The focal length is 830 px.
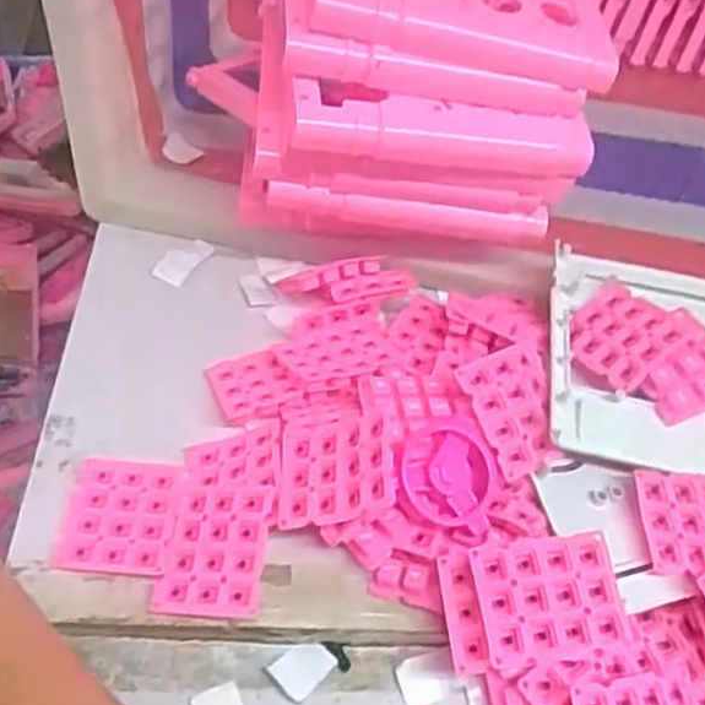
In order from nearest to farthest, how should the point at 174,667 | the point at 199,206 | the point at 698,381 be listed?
the point at 174,667 → the point at 698,381 → the point at 199,206

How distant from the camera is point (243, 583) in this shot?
1.226 feet

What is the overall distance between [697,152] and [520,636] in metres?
0.41

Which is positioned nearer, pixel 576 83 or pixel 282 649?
pixel 282 649

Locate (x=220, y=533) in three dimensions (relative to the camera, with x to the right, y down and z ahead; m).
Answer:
(-0.062, 0.084, 0.388)

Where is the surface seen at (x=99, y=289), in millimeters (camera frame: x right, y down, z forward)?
(-157, -39, 512)

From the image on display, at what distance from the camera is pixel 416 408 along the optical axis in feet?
1.37

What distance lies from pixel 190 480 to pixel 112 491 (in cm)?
3.8

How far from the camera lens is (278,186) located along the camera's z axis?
1.467 ft

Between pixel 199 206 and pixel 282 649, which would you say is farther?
pixel 199 206

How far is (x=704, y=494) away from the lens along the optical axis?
0.40 metres

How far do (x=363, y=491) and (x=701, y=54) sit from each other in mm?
507

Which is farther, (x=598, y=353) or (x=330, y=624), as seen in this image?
(x=598, y=353)

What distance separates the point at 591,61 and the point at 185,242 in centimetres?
27.2

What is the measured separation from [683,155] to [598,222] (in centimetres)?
11.2

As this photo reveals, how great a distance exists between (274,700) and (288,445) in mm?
115

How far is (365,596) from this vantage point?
392 mm

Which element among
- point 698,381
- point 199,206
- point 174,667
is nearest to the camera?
point 174,667

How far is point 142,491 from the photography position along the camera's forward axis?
41.2 centimetres

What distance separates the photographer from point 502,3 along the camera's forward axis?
429 mm

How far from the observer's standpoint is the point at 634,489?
1.318 feet

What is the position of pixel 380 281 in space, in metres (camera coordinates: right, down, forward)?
(0.016, -0.042, 0.485)

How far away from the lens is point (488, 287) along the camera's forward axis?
52.1 cm
